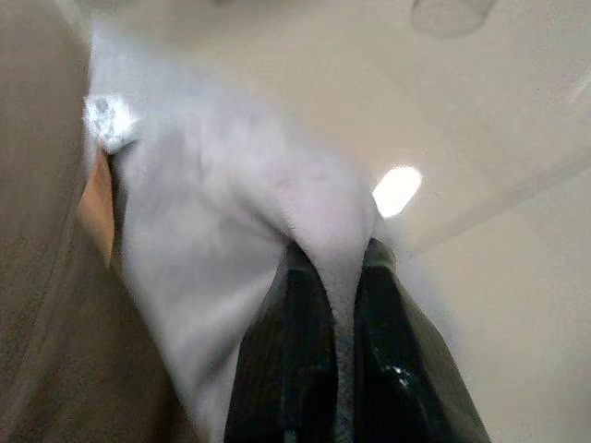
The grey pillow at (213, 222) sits 118mm from the camera.
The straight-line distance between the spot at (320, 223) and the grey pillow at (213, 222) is 50mm.
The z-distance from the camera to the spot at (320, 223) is 79mm.
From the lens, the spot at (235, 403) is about 60mm away.
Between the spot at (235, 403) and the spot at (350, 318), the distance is 25mm.
